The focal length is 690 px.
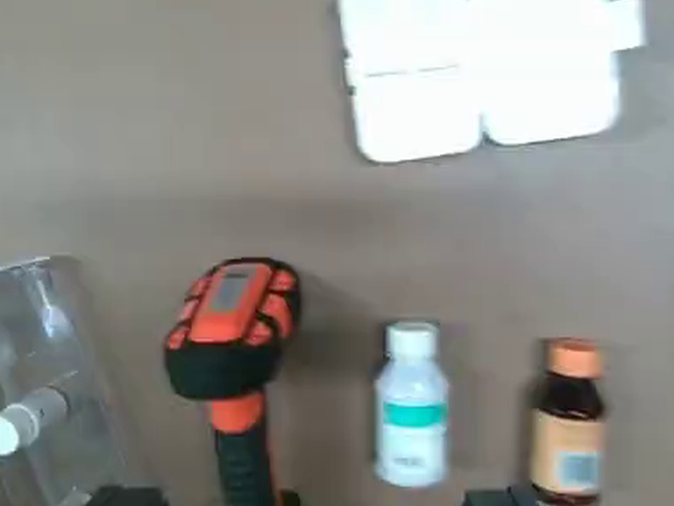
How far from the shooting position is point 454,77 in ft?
1.343

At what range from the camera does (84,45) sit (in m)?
0.464

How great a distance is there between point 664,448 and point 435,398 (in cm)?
15.9

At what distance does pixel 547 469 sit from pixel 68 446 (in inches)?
13.58

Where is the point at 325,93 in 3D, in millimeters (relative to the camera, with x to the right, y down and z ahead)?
(-7, -101, 440)

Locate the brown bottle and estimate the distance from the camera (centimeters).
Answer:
(566, 423), 40.3 centimeters

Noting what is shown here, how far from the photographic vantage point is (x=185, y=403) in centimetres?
48.9

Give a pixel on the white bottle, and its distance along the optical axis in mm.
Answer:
[410,407], 417 mm

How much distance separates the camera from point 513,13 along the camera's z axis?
15.52 inches

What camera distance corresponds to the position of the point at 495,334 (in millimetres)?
443

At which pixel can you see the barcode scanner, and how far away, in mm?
[235,386], 381 mm

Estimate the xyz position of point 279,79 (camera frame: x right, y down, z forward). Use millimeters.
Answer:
(-36, -110, 444)

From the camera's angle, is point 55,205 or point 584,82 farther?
point 55,205

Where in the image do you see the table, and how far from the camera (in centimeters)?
(55, 31), 46.6 centimeters

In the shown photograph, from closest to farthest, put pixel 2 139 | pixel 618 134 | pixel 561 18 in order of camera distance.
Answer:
pixel 561 18
pixel 618 134
pixel 2 139

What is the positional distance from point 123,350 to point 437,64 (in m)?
0.290

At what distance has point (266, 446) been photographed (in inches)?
16.43

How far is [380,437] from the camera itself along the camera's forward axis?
43.5 centimetres

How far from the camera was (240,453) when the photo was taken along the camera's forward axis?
15.95 inches

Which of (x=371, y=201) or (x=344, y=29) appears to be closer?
(x=344, y=29)

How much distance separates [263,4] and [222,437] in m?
0.268
